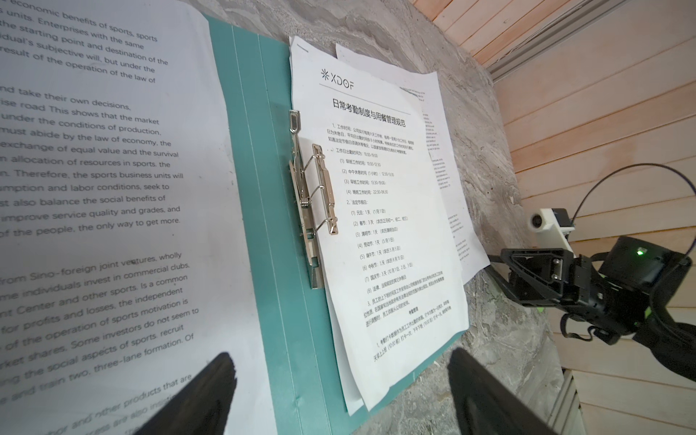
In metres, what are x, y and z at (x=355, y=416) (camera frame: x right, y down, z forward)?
(0.011, 0.146, 0.196)

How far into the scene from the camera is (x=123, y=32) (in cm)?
14.8

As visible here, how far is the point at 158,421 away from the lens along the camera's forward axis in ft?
0.21

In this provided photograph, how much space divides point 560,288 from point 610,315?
0.09m

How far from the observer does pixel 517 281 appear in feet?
1.24

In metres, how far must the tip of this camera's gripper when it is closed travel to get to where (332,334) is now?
0.11

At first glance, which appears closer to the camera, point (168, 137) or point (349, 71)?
point (168, 137)

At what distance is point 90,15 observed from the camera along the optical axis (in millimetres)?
140

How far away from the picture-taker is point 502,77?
64.6 cm

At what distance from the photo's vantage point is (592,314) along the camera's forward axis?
0.33 m

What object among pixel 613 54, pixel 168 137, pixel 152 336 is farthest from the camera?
pixel 613 54

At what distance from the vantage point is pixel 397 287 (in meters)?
0.25

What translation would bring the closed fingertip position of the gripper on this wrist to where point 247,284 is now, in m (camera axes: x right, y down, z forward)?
(-0.061, -0.013, 0.066)

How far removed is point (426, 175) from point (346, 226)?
0.533 ft

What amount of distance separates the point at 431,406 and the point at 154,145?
32.4 cm

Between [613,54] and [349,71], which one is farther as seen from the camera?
[613,54]

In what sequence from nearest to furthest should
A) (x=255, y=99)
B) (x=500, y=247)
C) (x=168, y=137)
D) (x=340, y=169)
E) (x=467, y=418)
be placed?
(x=467, y=418) → (x=168, y=137) → (x=255, y=99) → (x=340, y=169) → (x=500, y=247)

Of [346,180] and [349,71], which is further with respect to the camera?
[349,71]

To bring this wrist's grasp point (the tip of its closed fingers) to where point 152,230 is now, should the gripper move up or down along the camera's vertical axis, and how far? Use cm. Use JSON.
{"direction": "up", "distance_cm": 4.7}

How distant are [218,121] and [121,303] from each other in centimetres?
11.8

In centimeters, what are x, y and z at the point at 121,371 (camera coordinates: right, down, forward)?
(-10.9, 6.9, 12.0)

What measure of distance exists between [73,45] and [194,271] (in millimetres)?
133

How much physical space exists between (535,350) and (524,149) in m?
0.44

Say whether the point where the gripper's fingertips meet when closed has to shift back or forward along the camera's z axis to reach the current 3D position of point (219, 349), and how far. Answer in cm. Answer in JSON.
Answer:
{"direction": "forward", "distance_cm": 5.2}

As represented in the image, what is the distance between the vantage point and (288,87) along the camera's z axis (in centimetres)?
21.6

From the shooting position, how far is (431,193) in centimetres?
32.7

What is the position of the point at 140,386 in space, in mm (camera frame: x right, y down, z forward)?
(-102, 78, 123)
